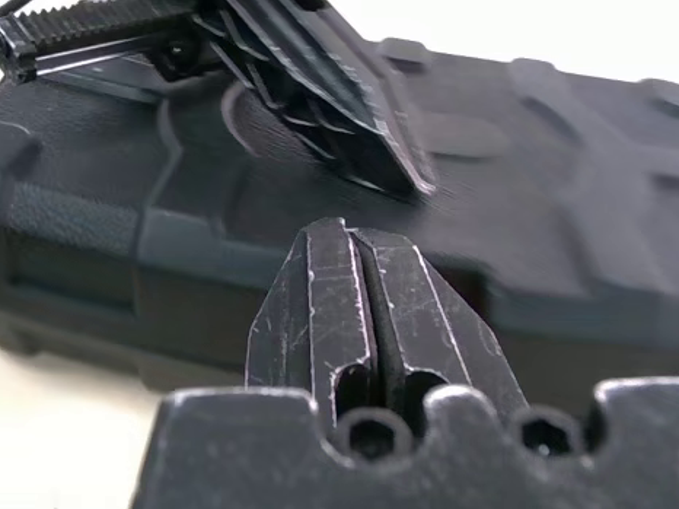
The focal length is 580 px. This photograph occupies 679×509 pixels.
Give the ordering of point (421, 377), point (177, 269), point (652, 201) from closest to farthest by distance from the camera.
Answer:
1. point (421, 377)
2. point (177, 269)
3. point (652, 201)

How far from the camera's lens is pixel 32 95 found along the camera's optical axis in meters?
0.156

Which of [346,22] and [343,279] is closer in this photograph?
[343,279]

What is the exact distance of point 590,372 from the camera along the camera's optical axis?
0.453 feet

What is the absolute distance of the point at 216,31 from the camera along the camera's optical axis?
147mm

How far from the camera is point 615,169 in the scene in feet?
0.568

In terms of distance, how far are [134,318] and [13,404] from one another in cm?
4.9

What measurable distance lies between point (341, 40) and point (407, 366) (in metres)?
0.102

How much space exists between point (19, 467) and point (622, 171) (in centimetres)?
18.4

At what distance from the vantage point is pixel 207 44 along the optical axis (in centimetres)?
15.4

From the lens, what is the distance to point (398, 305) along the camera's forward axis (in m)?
0.073

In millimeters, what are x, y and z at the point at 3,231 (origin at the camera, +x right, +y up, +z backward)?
(-77, 5, -127)

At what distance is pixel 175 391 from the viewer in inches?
6.06

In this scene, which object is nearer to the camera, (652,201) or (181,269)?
(181,269)

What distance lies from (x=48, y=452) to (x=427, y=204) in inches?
4.56

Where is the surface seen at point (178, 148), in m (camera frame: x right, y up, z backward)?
(-0.042, 0.028, -0.148)

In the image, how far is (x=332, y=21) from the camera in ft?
0.474

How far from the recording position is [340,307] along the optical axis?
7.1 cm

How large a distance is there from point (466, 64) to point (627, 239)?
98 millimetres

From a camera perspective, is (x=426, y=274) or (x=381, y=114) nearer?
(x=426, y=274)

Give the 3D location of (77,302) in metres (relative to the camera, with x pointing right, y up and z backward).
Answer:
(-0.063, -0.012, -0.136)

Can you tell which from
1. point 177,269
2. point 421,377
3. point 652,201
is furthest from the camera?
point 652,201
